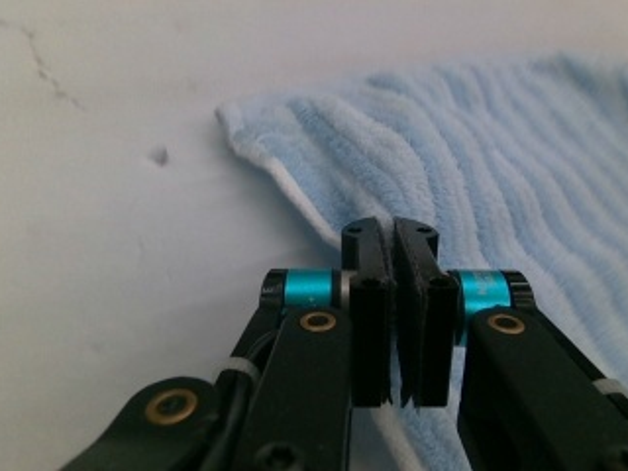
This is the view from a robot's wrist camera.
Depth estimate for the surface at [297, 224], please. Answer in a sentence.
The estimated depth of the surface at [297, 224] from the camera is 0.121 meters.
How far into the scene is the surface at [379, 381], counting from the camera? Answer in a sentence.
By my estimate, the surface at [379, 381] is 0.080 meters from the camera.
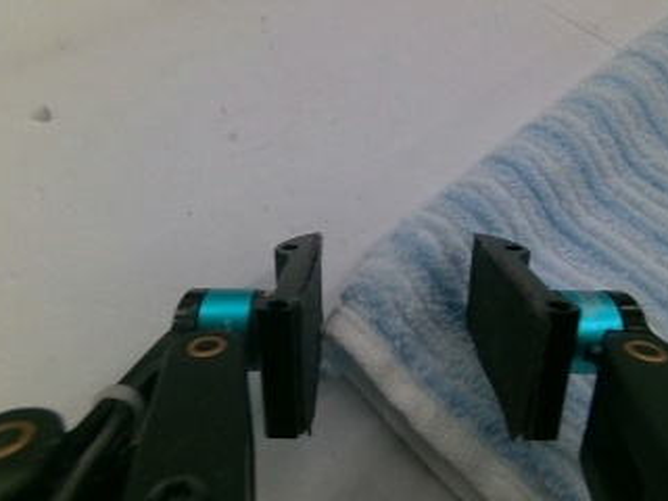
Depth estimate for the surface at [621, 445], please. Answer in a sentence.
The estimated depth of the surface at [621, 445] from the camera is 0.060 meters.
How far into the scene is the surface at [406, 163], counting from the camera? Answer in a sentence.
By my estimate, the surface at [406, 163] is 0.141 meters from the camera.
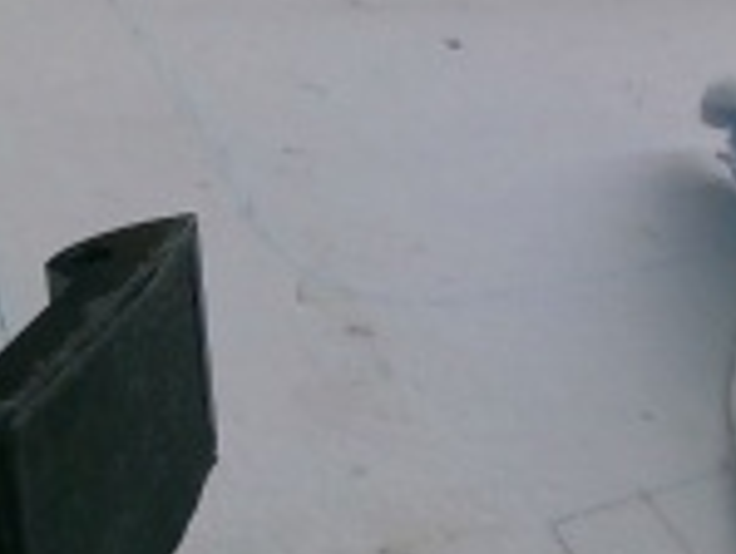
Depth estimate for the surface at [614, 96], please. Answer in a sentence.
The estimated depth of the surface at [614, 96] from the camera is 0.317 meters.
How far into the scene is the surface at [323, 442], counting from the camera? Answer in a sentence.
By my estimate, the surface at [323, 442] is 0.188 meters from the camera.
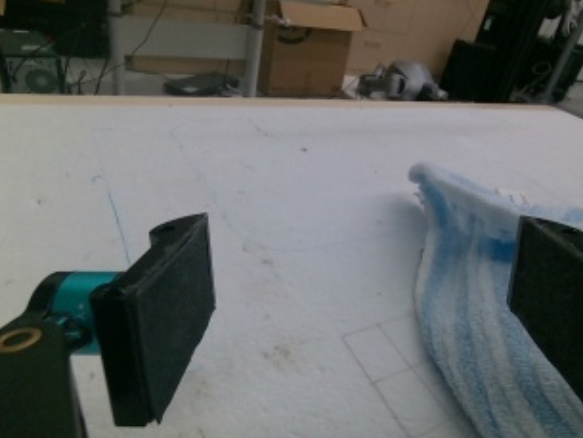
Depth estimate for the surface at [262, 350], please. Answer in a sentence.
The estimated depth of the surface at [262, 350] from the camera is 0.165 meters.
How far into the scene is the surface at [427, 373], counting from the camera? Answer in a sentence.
By my estimate, the surface at [427, 373] is 0.166 meters from the camera.
